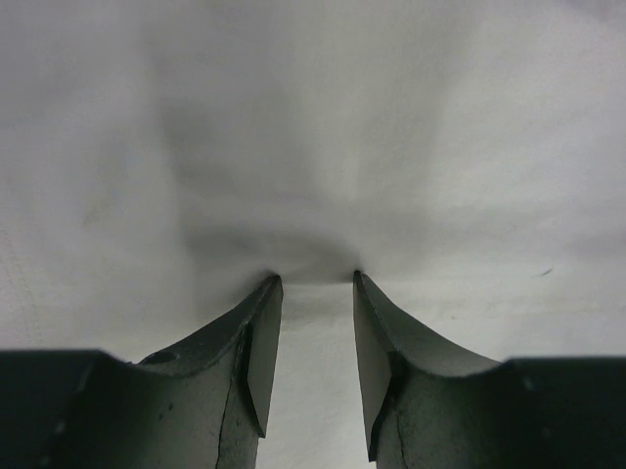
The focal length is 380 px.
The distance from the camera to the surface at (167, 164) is 0.119 meters.
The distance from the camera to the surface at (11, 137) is 0.105 meters.
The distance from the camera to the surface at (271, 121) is 0.120 meters.
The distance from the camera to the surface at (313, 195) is 0.137 meters.
